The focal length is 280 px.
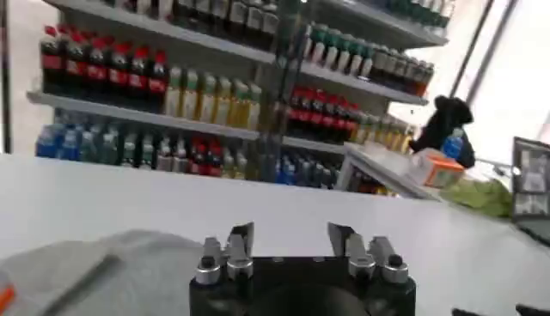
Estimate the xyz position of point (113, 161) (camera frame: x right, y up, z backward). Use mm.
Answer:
(-691, 2, -1198)

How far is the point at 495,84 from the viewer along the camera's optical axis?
2.465 meters

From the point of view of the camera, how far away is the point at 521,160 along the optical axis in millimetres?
836

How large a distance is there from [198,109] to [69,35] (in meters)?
0.537

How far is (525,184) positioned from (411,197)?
316mm

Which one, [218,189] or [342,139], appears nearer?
[218,189]

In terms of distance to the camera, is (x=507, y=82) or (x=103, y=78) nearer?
(x=103, y=78)

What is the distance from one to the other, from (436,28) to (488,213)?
120.4cm

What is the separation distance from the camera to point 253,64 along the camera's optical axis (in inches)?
63.20

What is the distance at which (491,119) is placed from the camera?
2.501 meters

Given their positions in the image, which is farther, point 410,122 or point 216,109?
point 410,122

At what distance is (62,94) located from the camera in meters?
1.068

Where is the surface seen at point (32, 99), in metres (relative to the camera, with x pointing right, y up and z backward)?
(-0.901, 0.231, -1.041)

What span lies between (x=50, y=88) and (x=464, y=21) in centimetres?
281.1

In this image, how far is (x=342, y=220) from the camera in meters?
0.543

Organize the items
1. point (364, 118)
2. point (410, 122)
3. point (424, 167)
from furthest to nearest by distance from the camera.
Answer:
point (410, 122), point (364, 118), point (424, 167)

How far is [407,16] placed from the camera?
4.987 feet

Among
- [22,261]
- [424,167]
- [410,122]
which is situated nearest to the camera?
[22,261]

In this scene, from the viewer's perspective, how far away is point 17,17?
0.973m

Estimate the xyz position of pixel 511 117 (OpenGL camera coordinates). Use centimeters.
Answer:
(202.0, 38.0, -240.7)

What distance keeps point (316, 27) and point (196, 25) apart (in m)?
0.550

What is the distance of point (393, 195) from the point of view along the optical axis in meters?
1.787

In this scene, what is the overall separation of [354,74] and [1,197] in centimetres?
145.2
